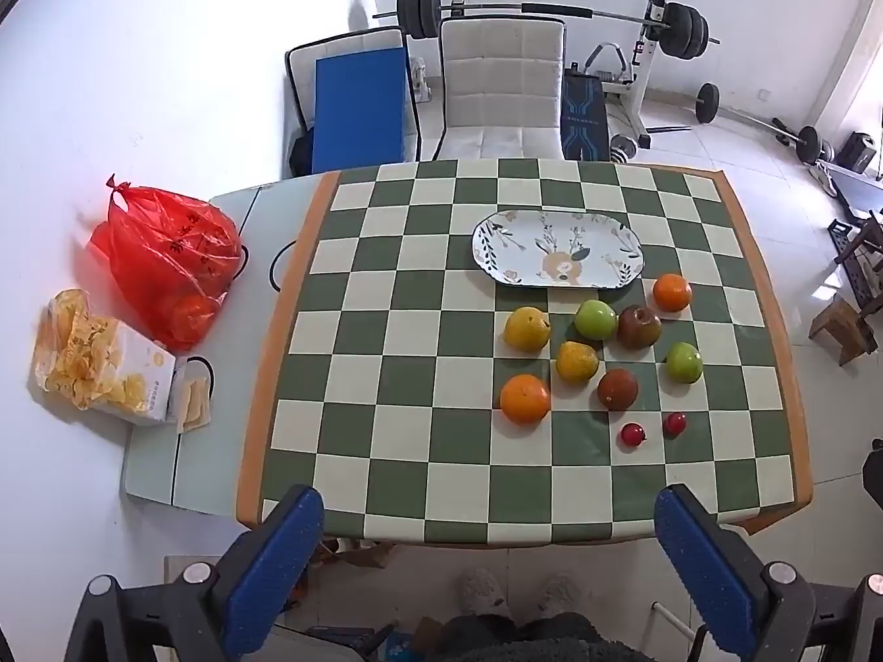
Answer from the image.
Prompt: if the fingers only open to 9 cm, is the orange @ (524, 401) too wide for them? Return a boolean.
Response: False

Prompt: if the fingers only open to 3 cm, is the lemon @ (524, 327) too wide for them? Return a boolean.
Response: True

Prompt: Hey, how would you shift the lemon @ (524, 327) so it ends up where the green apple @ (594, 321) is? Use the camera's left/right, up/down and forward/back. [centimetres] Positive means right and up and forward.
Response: 9.7, 1.1, 1.3

